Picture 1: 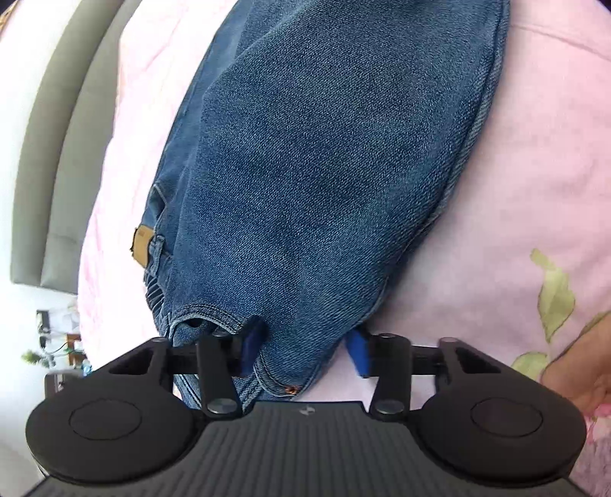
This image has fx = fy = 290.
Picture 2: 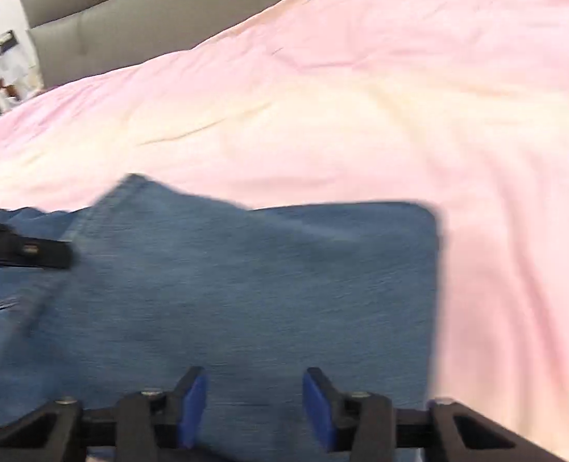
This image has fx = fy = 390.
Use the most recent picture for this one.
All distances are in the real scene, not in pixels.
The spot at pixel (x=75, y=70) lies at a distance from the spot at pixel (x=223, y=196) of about 116.3 cm.
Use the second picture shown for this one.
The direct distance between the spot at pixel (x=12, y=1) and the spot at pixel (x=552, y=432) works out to 206.4 cm.
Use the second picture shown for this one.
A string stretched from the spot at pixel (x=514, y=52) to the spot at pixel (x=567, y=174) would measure 35.3 cm.
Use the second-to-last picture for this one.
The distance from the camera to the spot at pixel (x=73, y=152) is 81.3 cm.
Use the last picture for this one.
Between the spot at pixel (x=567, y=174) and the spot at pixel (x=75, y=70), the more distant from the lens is the spot at pixel (x=75, y=70).
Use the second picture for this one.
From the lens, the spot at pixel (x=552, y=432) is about 17.0 cm away.
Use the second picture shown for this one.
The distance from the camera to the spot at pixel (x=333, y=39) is 68.3 cm.
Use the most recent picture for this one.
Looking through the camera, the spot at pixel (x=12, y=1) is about 117.0 cm away.
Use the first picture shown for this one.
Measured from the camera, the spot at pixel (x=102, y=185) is 68.2 cm away.
